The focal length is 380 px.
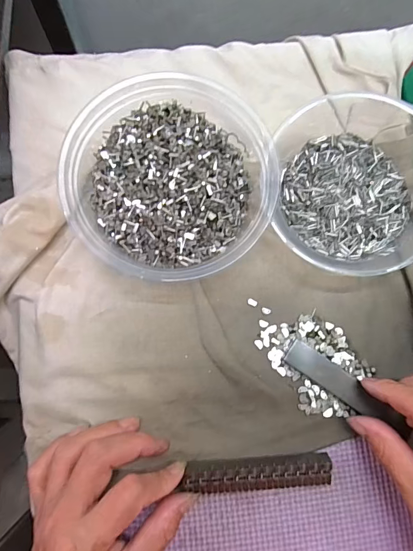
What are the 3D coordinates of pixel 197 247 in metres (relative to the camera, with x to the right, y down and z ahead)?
(-0.006, -0.018, 0.249)

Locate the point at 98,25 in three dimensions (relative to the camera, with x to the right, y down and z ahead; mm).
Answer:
(-138, -321, 487)

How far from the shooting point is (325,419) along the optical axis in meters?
0.261

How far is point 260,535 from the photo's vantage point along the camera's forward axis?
0.830 feet

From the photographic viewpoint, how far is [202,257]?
252mm

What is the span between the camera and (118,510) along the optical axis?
20.2 centimetres

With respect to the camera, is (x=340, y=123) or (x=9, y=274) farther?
(x=340, y=123)

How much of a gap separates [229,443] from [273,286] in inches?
4.47

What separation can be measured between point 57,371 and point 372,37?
369 mm

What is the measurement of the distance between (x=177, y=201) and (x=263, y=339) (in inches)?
4.47

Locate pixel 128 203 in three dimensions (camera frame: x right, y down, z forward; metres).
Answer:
(-0.049, -0.046, 0.240)

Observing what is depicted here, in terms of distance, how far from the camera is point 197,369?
0.870 feet

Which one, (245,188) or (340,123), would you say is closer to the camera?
(245,188)

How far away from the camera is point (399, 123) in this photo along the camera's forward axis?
0.939 ft

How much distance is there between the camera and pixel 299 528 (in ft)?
0.834

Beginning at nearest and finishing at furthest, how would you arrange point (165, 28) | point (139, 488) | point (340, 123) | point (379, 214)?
point (139, 488)
point (379, 214)
point (340, 123)
point (165, 28)

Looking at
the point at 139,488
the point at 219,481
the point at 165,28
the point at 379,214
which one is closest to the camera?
the point at 139,488

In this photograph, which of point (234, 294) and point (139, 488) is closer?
point (139, 488)

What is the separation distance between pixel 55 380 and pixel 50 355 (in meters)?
0.018

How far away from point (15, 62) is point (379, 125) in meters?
0.299

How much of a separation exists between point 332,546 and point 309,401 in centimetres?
9.4

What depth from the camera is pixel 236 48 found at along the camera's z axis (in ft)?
1.052

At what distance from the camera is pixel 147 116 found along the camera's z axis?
0.845ft
